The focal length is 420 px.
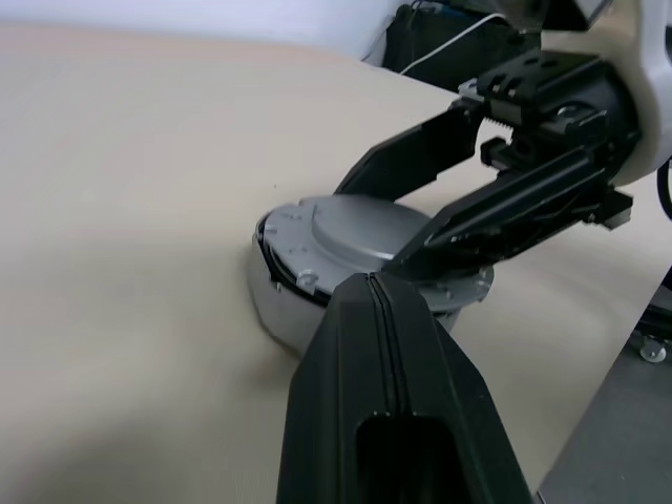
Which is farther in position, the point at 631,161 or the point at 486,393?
the point at 631,161

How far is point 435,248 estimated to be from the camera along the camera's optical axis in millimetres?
129

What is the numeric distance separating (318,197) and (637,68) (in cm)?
12.4

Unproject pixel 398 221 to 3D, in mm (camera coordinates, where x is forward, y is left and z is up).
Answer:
(172, -26, 14)

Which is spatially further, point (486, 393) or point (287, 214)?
point (287, 214)

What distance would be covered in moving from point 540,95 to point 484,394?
0.390 ft

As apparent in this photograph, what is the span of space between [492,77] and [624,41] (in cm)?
4.3

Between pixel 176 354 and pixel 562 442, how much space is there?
0.145m

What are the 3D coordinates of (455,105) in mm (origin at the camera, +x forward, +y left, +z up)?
(188, -54, 68)

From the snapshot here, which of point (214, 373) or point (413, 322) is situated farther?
point (214, 373)

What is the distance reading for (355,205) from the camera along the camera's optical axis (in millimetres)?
178

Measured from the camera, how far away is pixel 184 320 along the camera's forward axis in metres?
0.164

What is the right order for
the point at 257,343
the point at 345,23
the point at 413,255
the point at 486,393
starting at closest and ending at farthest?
1. the point at 486,393
2. the point at 413,255
3. the point at 257,343
4. the point at 345,23

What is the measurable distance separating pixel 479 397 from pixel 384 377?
0.014 metres

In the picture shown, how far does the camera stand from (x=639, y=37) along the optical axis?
13.5cm

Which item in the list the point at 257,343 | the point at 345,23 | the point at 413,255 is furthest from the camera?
the point at 345,23

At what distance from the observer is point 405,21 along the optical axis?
96.8 cm

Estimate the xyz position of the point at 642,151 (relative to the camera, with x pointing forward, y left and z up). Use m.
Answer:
(0.150, -0.111, 0.037)

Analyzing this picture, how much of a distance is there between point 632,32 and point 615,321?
0.488 feet

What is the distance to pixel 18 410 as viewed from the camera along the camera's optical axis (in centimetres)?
12.3

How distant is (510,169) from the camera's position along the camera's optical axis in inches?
7.08

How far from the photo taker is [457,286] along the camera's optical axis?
142 mm

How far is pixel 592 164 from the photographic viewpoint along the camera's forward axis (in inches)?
5.11
